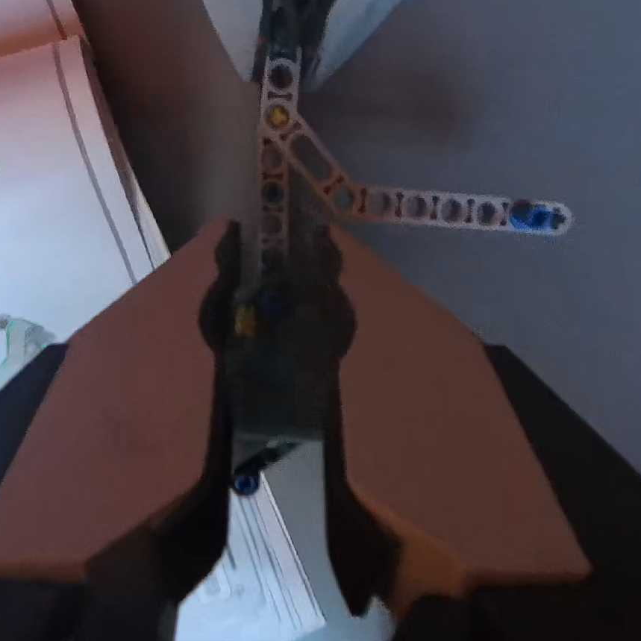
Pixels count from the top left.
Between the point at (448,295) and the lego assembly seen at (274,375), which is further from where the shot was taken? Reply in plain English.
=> Of the two, the lego assembly seen at (274,375) and the point at (448,295), the farther is the point at (448,295).
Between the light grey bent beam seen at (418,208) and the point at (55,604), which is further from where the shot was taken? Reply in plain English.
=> Of the two, the point at (55,604) and the light grey bent beam seen at (418,208), the farther is the light grey bent beam seen at (418,208).
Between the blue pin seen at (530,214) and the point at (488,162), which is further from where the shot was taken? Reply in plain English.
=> Of the two, the point at (488,162) and the blue pin seen at (530,214), the farther is the point at (488,162).
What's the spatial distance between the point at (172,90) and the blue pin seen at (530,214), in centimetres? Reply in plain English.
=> The vector from the point at (172,90) to the blue pin seen at (530,214) has a length of 9.9 centimetres.
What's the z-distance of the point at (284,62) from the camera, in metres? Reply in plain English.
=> The depth of the point at (284,62) is 0.122 metres.
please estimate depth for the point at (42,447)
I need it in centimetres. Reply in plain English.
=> The point at (42,447) has a depth from the camera of 7.6 centimetres.
